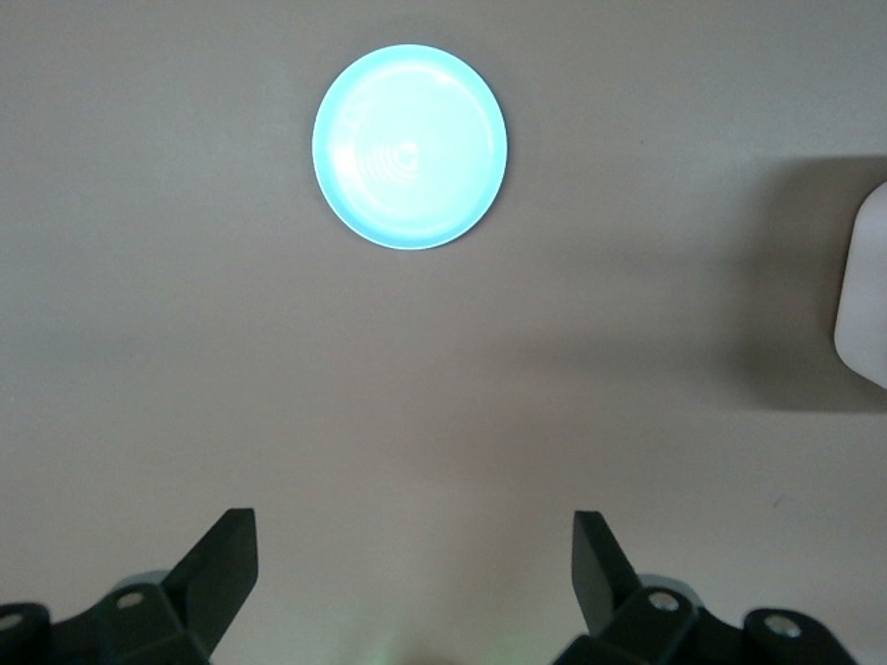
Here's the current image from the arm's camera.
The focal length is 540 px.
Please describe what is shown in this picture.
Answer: A round, light blue, plate-like object rests on a plain greyish surface, with two black gripper fingers at the bottom and part of a white object with rounded corners at the right edge.
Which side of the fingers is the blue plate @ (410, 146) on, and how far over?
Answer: left: 2.6 cm
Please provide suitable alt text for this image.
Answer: A robot gripper faces a light blue disc on a plain grey surface, with a white object partly visible at the right.
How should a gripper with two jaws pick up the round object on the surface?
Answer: Grasp it gently by the rim.
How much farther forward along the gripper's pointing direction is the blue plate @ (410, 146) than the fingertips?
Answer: 37.7 cm
